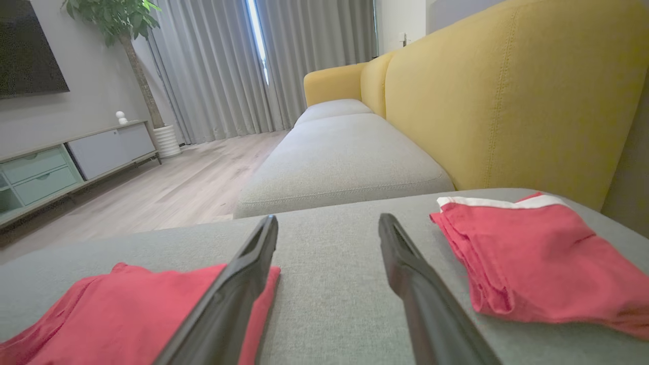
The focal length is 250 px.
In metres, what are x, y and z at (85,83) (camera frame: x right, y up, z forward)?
(-2.304, 1.142, 2.295)

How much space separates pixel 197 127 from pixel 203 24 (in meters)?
1.328

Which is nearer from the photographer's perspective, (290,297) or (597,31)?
(290,297)

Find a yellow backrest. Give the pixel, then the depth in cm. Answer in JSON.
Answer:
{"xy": [507, 92], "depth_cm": 44.7}

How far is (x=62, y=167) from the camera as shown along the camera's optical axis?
176.3 cm

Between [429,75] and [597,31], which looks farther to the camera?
[429,75]

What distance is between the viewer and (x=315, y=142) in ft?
2.991

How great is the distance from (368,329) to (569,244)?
7.99 inches

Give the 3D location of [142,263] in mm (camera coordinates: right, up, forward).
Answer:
(-256, -86, 344)

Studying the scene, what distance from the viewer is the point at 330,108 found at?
6.464ft

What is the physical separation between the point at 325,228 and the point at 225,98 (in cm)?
372.8

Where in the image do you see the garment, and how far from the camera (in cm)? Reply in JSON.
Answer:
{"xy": [116, 314], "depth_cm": 20.5}

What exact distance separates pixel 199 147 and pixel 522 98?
369.1 centimetres

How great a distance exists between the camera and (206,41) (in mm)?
3193

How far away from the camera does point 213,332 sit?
0.061 m

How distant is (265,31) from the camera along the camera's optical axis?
3.119 m

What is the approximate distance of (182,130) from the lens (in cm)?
367.0

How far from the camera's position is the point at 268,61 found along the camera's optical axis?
327.0 centimetres

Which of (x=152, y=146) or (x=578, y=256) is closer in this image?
(x=578, y=256)
